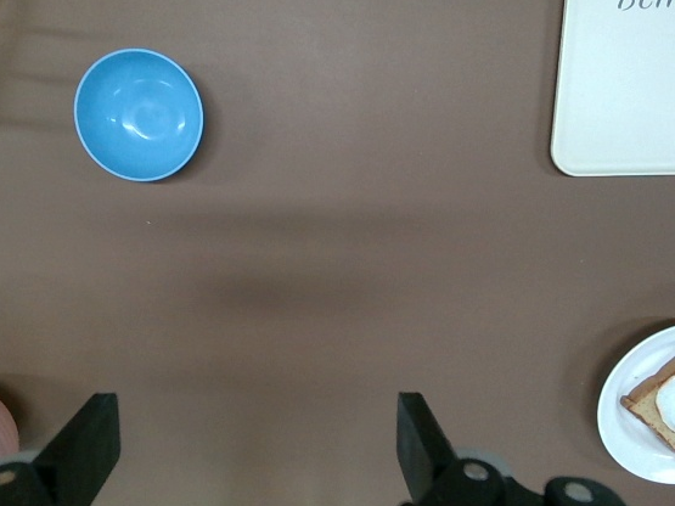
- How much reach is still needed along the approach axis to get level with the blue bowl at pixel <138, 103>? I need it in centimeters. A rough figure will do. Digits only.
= 38
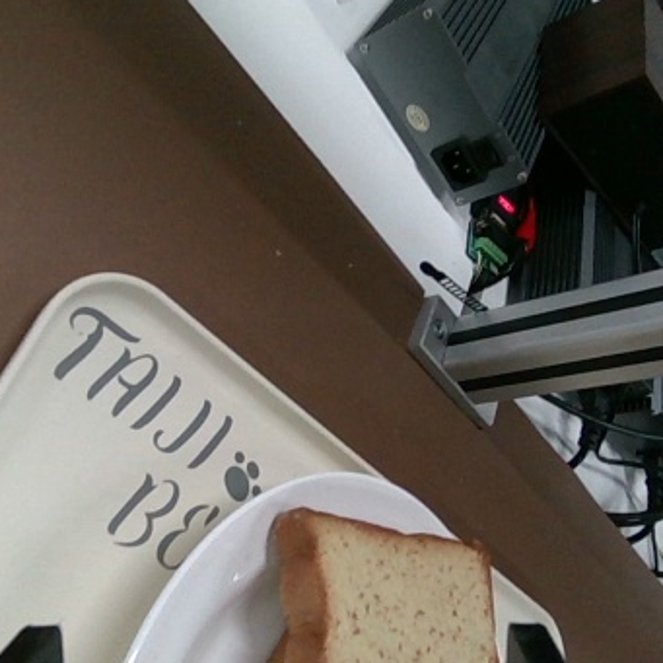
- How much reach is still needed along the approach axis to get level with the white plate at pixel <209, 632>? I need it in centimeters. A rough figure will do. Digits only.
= 11
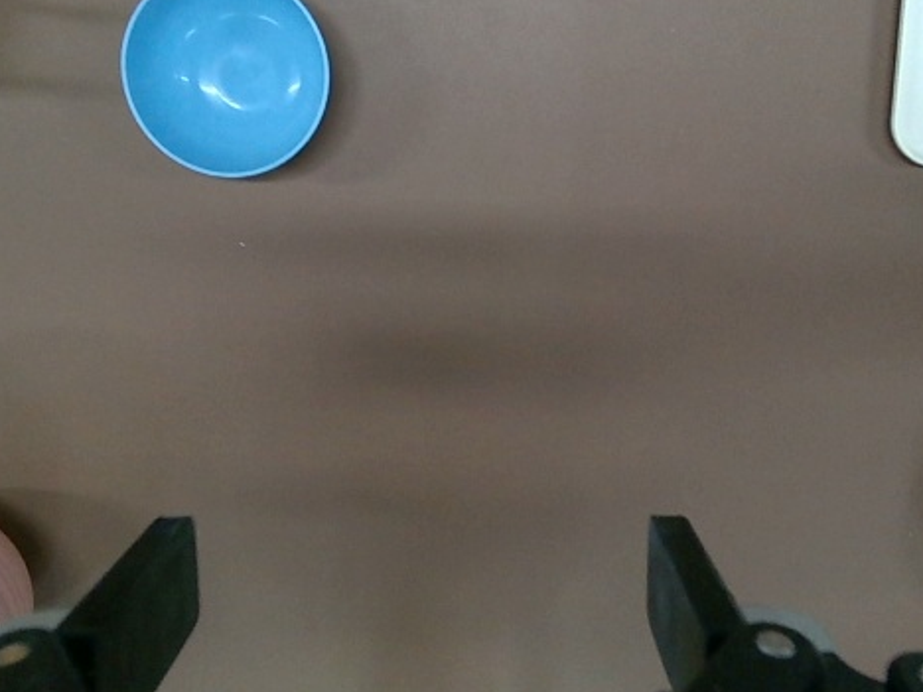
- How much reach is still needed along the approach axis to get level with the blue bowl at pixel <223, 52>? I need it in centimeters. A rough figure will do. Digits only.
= 38
